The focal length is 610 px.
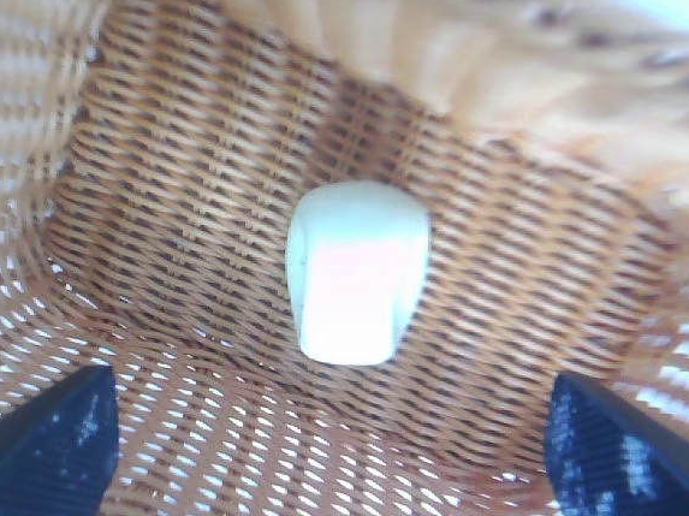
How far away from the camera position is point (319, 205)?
19.2cm

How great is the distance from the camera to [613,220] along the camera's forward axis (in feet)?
0.72

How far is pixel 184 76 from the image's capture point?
214mm

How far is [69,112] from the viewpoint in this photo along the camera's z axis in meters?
0.22

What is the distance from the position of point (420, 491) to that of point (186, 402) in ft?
0.31

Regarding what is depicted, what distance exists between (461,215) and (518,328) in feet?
0.16

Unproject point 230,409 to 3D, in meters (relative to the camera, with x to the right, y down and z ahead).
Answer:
(-0.043, 0.058, 0.235)

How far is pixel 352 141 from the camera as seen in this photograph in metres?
0.22

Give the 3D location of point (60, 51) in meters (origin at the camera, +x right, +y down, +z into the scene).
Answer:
(-0.094, -0.069, 0.204)

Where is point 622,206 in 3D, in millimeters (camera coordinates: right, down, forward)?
(97, -18, 218)

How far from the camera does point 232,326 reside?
0.24m

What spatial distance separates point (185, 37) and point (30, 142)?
0.213 ft

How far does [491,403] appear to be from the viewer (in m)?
0.24

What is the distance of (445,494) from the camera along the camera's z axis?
0.791ft

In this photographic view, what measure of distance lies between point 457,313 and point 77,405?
0.16 m

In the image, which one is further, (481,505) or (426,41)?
(481,505)

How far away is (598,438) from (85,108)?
195mm

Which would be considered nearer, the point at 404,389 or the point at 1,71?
the point at 1,71

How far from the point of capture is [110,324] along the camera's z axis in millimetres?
241

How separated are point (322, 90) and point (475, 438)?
0.476ft

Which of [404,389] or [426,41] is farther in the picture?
[404,389]
